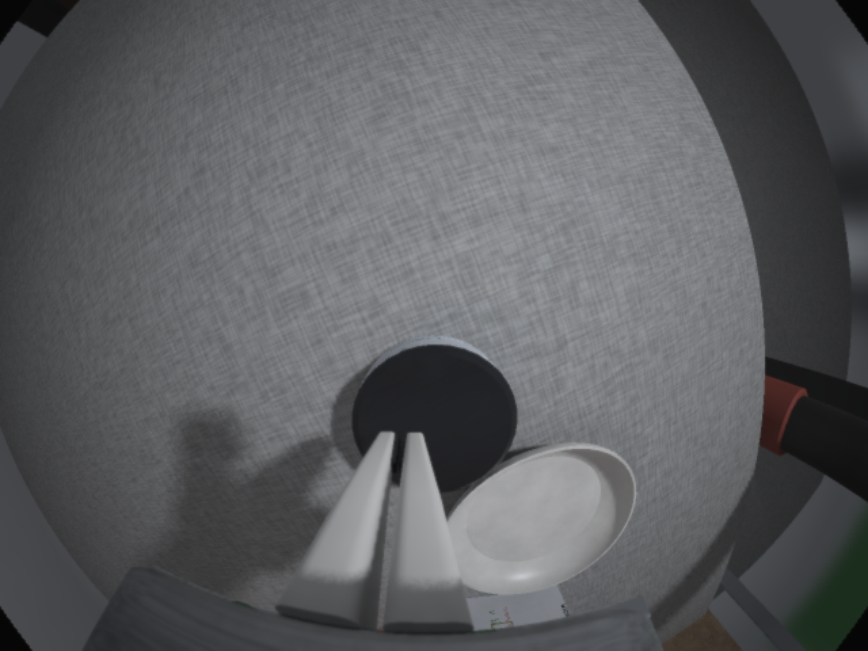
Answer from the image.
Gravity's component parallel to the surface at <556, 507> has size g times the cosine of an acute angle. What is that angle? 90°
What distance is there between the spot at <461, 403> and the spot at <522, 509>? 11.7 centimetres
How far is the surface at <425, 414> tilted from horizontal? 0°
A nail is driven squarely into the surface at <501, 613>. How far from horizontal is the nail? 0°
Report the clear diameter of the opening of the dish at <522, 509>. 14.2 centimetres
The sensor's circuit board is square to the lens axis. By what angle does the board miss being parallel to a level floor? 8°
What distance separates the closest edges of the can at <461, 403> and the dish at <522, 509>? 0.6 centimetres
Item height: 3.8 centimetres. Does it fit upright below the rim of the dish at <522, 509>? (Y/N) N
